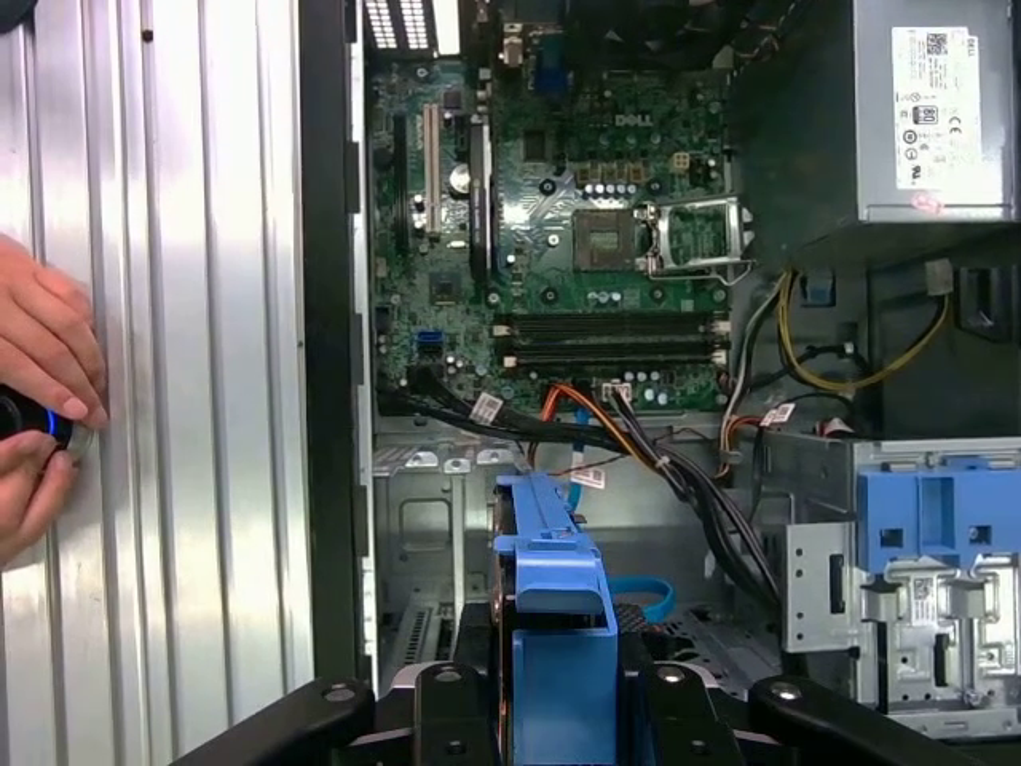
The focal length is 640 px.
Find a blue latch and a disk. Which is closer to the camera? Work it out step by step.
Blue latch: pixel (934, 511), depth ≈ 29.2 cm
Disk: pixel (560, 591), depth ≈ 12.8 cm
Compare the depths: 12.8 < 29.2
Closer: disk
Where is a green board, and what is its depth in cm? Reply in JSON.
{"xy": [591, 208], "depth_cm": 43.5}
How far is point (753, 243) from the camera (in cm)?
41.3
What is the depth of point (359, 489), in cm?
27.8
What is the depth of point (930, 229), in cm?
31.4
